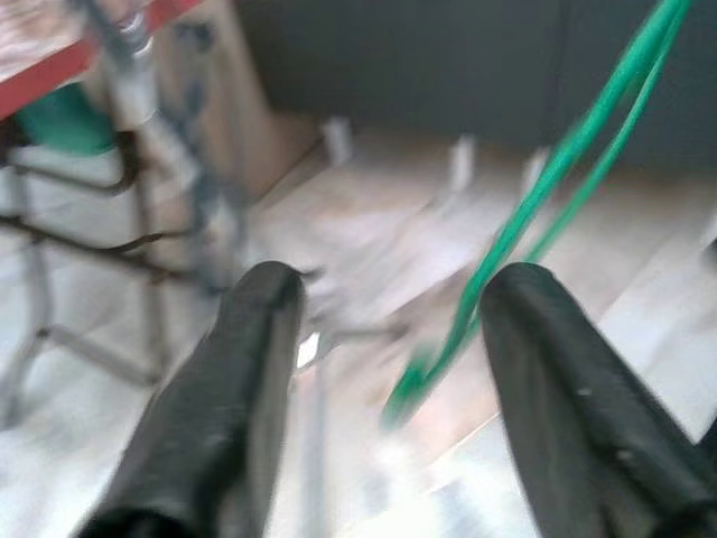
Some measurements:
Question: Which object lies further away from the lens, pixel (485, 446) or pixel (350, 346)? Tell me briefly.
Answer: Pixel (350, 346), I'd say.

Question: So how far away from us is pixel (47, 50) in this picture (cm)? Tell me briefly.
Answer: Approximately 36.8 centimeters.

Question: How long would a straight line from pixel (317, 24) to pixel (374, 393) be (cm)? Answer in a sentence.
Answer: It comes to 78.6 centimeters.

Question: distance from camera to pixel (317, 24) (cm)? Answer in a sentence.
Answer: It's roughly 96.2 centimeters from the lens.

Question: Which is closest to the camera between pixel (374, 393) and pixel (459, 166)? Answer in a sentence.
Answer: Pixel (374, 393) is closer.

Question: How far is pixel (416, 18) from me, looking through this camera (cm)? Tell me briefly.
Answer: Roughly 85.3 centimeters from the viewpoint.

